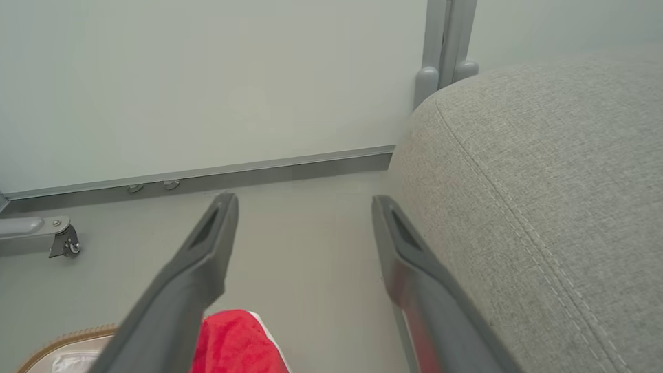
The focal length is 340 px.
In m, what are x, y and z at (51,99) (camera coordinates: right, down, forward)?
(-0.547, -0.173, 0.597)

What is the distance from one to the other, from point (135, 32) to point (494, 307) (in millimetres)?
646

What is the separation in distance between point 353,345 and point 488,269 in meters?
0.34

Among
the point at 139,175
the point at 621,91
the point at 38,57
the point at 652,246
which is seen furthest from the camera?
the point at 139,175

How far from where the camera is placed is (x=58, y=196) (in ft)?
2.75

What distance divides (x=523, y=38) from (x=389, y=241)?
2.235 feet

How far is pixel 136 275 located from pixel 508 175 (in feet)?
2.17

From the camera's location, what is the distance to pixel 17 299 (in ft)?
1.93

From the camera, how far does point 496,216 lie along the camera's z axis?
241 millimetres

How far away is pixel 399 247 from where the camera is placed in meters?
0.09

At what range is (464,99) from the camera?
13.31 inches

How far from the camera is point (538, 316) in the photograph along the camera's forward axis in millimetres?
192

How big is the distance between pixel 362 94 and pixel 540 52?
0.32 meters

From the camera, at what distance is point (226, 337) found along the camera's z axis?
0.34m

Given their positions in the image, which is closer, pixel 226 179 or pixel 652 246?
pixel 652 246

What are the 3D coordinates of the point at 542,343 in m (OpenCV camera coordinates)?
(0.113, 0.084, 0.184)

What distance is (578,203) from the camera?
21.4cm

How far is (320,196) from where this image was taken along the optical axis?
767 millimetres

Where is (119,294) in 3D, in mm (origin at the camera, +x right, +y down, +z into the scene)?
(-408, 207, 590)

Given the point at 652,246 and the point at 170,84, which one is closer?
the point at 652,246

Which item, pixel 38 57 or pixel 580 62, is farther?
pixel 38 57

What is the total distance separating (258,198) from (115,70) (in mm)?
383

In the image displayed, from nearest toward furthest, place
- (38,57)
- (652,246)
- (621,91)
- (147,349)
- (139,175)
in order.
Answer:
(147,349) < (652,246) < (621,91) < (38,57) < (139,175)
